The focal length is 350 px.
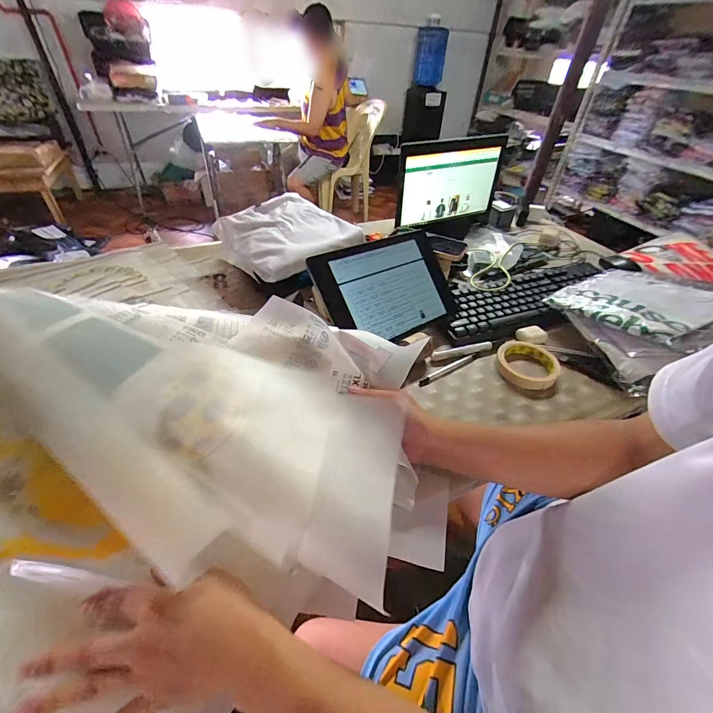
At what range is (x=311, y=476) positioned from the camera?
13.01 inches

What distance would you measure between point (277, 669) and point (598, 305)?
0.666 m

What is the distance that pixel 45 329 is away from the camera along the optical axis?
0.449m

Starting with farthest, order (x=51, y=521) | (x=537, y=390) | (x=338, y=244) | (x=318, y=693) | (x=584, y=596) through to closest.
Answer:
1. (x=338, y=244)
2. (x=537, y=390)
3. (x=51, y=521)
4. (x=584, y=596)
5. (x=318, y=693)

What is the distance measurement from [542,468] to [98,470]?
440 millimetres

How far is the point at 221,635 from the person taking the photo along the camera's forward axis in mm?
259

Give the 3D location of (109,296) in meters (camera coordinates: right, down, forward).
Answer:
(-0.461, -0.112, 0.656)

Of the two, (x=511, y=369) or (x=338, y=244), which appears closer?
(x=511, y=369)

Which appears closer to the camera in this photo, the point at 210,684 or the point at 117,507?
the point at 210,684

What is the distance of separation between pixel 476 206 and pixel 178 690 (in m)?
1.068

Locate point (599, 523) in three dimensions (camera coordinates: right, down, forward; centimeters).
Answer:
(20.9, 14.4, 30.3)

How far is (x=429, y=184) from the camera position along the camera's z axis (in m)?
0.852

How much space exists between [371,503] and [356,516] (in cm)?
1.9

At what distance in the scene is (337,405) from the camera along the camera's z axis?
393mm

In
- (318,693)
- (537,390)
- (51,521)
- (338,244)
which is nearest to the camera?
(318,693)

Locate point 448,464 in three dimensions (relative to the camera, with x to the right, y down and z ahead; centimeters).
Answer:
(10.5, 12.3, 39.9)

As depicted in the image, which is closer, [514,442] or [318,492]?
[318,492]

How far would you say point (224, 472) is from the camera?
32.4 cm

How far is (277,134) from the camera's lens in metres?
2.330

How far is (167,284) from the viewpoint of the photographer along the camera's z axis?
702 millimetres

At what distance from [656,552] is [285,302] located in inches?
17.15

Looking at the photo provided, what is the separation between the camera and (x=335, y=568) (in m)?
0.300

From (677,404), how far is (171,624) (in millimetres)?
442
